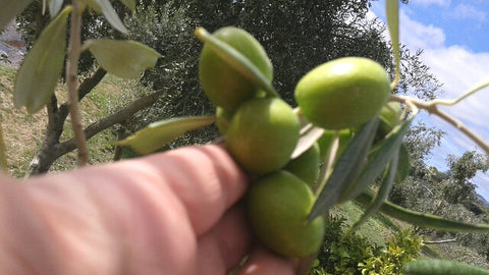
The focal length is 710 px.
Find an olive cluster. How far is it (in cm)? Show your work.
Position in the image: (280, 130)
Endpoints: (248, 33), (288, 255)
Span in the image = √((288 - 248)² + (255 - 33)²) = 226 px
Real span ≈ 6.0 cm
Depth = focal length · real span / span in the image = 710 · 6.0 / 226 = 18.8 cm
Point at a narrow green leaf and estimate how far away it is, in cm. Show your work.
Position in the image: (42, 66)
Endpoints: (25, 107), (68, 6)
Span in the image = √((68 - 25)² + (107 - 6)²) = 110 px
Real span ≈ 3.6 cm
Depth = focal length · real span / span in the image = 710 · 3.6 / 110 = 23.2 cm
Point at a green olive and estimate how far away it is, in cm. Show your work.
Position in the image: (343, 93)
Endpoints: (297, 103), (389, 80)
Span in the image = √((389 - 297)² + (103 - 80)²) = 95 px
Real span ≈ 2.5 cm
Depth = focal length · real span / span in the image = 710 · 2.5 / 95 = 18.7 cm
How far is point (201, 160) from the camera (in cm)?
19.0
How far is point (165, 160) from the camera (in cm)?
18.3
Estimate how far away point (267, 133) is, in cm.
18.3
